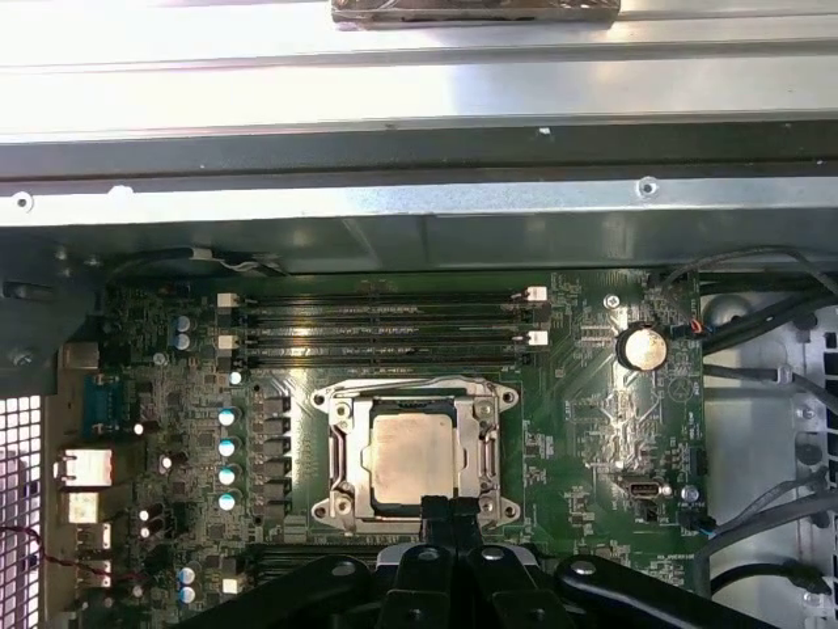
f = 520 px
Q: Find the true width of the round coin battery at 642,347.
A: 2.4 cm
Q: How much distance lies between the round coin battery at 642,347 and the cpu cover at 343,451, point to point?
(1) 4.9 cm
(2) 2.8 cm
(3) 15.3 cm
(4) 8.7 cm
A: (3)
